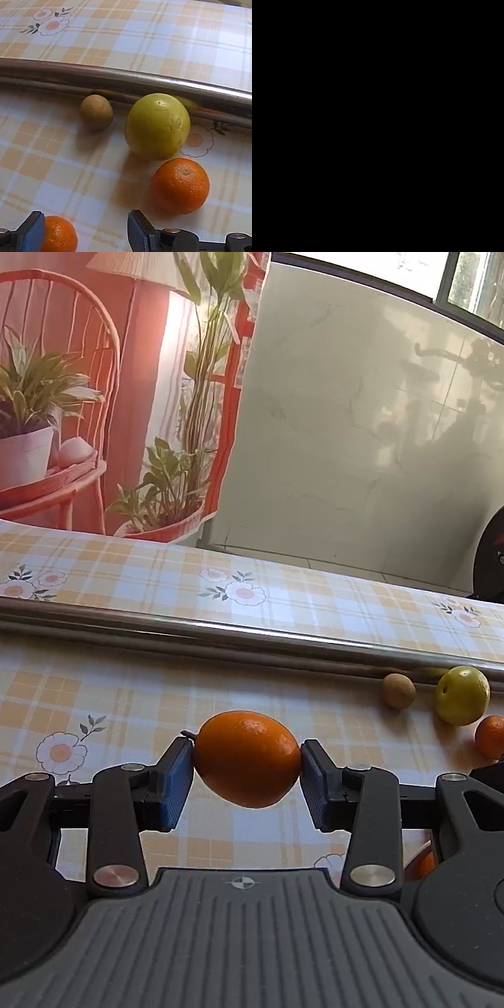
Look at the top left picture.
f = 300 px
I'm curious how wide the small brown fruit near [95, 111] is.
2.6 cm, roughly.
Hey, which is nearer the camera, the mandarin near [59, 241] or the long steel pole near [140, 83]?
It looks like the mandarin is nearer.
